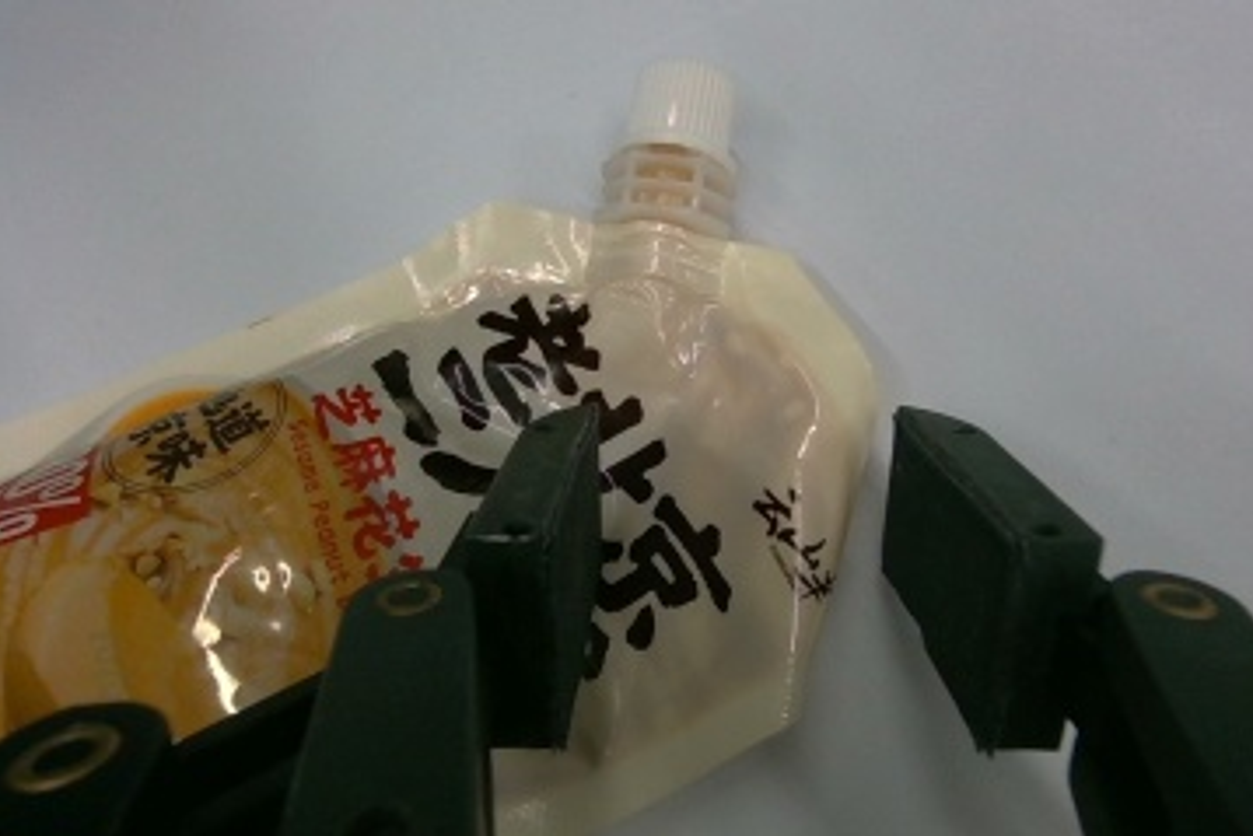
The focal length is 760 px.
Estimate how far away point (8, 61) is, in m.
0.15
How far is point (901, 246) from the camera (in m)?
0.13
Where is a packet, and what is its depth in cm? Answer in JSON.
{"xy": [264, 477], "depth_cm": 10.4}
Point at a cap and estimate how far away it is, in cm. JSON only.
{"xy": [684, 89], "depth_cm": 12.9}
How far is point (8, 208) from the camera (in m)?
0.14
